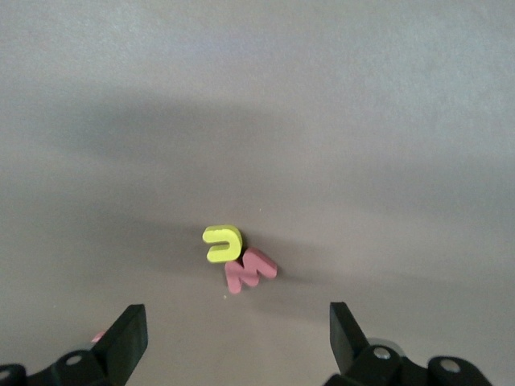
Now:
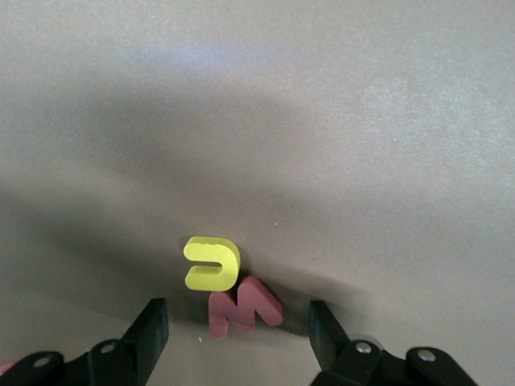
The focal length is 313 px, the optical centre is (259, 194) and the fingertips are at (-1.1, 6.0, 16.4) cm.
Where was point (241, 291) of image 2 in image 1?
[245, 258]
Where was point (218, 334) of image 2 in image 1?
[235, 290]
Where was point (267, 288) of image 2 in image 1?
[263, 254]
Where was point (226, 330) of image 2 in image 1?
[240, 285]
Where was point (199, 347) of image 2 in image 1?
[225, 299]
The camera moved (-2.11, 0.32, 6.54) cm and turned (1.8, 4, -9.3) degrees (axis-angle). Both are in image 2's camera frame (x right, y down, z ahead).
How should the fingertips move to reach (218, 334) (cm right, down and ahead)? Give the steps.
Same point in image 1: (235, 290)
Lens distortion: small
With the camera's turn undone = (235, 290) rotated by (-1.8, -4, 9.3) degrees = (196, 295)
Disparity in y = 295 − 334 = -39 px
Pixels from centre = 295 − 194 = 101 px
Depth = (focal length × move down − pixels from centre × move ahead) ÷ disparity = (313 × 0.32 − 101 × 6.54) ÷ (-39) = (100.16 − 660.54) ÷ (-39) = -560.38 ÷ (-39) = 14.4 cm
Right of the camera = (x − centre x) × depth ÷ focal length = (218 − 259) × 14.4 ÷ 313 = -1.9 cm
Down from the camera = (y − centre y) × depth ÷ focal length = (334 − 194) × 14.4 ÷ 313 = 6.4 cm
From the fingertips = (right, down, depth) − fingertips = (-1.9, 6.4, 14.4) − (-1.1, 6.0, 16.4) = (-0.8, 0.4, -2.0) cm
Would closing now pinch that exact spot? yes
